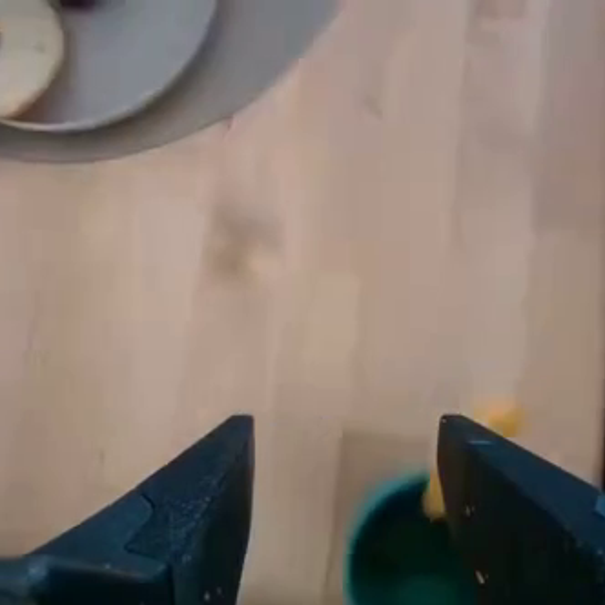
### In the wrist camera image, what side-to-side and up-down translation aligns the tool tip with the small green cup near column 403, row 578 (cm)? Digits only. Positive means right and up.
4, -12

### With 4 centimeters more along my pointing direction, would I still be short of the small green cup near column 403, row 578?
yes

